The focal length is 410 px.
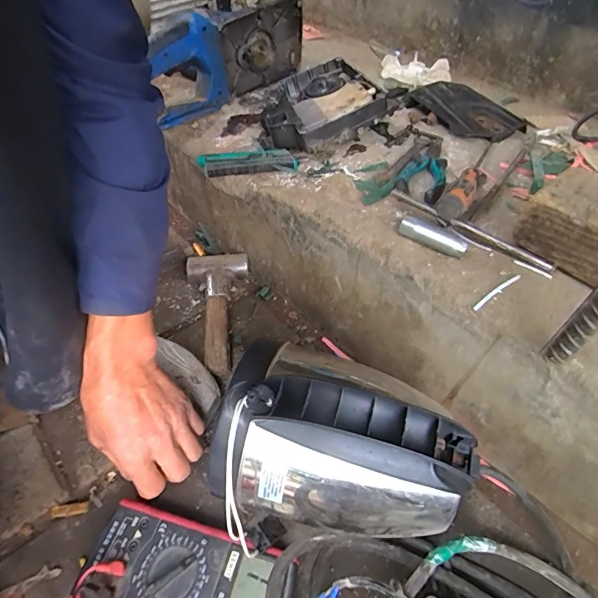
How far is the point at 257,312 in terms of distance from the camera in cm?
59.7

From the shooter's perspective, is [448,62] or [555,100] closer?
[555,100]

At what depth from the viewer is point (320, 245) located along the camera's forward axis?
1.618 feet

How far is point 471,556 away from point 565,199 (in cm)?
34.9

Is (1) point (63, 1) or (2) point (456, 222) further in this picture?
(2) point (456, 222)

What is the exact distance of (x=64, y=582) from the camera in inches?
14.77

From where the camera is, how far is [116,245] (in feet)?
1.11

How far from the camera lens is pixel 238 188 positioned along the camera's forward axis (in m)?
0.57

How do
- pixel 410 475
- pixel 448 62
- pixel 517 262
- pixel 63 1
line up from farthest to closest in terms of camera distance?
pixel 448 62, pixel 517 262, pixel 410 475, pixel 63 1

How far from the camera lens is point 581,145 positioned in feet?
1.94

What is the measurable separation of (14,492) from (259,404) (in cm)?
30.7

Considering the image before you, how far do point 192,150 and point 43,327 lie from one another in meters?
0.42

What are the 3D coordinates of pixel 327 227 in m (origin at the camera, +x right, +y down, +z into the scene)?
(0.033, -0.082, 0.467)

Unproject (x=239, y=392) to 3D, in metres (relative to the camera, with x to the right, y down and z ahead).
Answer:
(-0.048, 0.076, 0.331)

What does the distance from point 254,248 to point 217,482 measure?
1.178 ft

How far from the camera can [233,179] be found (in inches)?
22.84

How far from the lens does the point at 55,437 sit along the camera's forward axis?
465mm

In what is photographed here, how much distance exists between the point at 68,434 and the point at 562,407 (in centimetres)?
51.0

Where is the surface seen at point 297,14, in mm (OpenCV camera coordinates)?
(-3, -522, 746)

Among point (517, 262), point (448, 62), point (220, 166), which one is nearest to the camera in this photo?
point (517, 262)

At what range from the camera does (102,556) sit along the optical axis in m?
0.36

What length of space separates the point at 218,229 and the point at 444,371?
0.42 meters

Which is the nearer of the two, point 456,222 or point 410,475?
point 410,475
